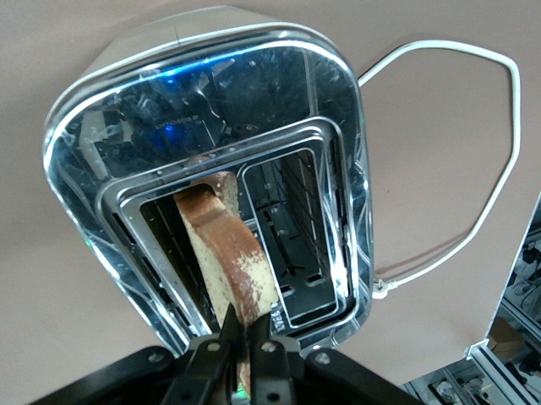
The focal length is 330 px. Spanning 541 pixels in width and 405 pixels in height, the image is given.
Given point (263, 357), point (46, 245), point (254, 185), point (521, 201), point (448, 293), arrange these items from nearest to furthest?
1. point (263, 357)
2. point (254, 185)
3. point (46, 245)
4. point (521, 201)
5. point (448, 293)

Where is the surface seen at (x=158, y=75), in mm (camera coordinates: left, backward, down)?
(44, -125, -50)

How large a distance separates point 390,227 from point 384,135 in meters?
0.152

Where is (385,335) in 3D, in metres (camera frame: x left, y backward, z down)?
(-0.225, -0.646, 0.262)

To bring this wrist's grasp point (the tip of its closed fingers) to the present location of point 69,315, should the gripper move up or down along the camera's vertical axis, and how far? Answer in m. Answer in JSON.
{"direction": "down", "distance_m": 0.080}

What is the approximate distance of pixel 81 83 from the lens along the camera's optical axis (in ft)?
0.415

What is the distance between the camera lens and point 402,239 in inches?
19.56

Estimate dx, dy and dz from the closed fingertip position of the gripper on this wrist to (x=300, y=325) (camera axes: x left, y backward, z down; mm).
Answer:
(-31, -74, 29)

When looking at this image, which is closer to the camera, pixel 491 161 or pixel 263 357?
pixel 263 357

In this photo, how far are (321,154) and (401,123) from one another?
0.858ft

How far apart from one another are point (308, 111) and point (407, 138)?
291 millimetres

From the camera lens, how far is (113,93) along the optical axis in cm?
12.5

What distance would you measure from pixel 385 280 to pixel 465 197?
0.585 ft

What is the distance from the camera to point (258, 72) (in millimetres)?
134

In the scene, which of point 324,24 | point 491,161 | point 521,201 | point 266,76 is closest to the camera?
point 266,76

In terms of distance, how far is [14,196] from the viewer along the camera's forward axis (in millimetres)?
309

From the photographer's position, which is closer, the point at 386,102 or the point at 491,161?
the point at 386,102

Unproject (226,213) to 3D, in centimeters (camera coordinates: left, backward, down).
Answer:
(2.2, -15.3, 0.4)

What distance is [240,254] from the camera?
0.142 m

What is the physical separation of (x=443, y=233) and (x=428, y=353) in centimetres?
38.3

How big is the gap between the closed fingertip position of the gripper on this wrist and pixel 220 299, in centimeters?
2.0

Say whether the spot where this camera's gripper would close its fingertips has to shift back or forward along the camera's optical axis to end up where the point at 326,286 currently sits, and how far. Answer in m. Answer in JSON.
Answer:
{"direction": "forward", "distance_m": 0.085}

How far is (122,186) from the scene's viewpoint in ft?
0.471

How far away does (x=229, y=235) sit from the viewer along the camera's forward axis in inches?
5.74

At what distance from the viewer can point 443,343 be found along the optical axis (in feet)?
2.427

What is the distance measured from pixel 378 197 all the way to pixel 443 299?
0.334 metres

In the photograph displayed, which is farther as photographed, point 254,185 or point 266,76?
point 254,185
